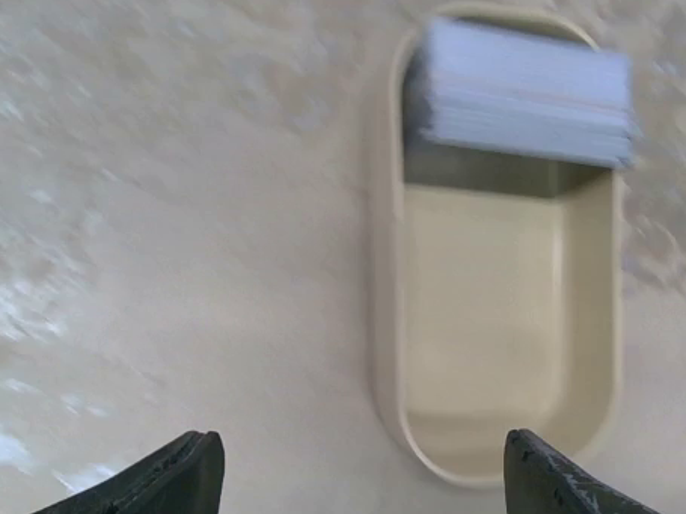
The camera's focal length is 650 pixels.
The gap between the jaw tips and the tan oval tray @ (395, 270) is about 12 cm.
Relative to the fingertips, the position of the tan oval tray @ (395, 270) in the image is higher.
